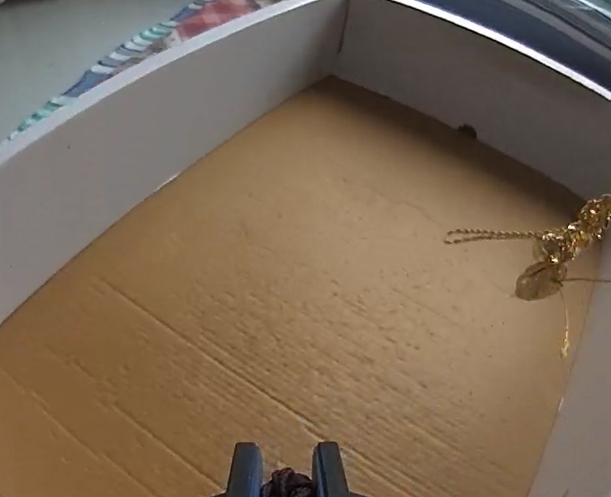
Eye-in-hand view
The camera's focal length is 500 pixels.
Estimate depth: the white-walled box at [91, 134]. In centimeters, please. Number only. 25.7
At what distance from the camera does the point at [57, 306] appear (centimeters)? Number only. 25.8
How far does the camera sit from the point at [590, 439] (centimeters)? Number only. 17.7
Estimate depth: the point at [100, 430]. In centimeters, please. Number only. 21.4
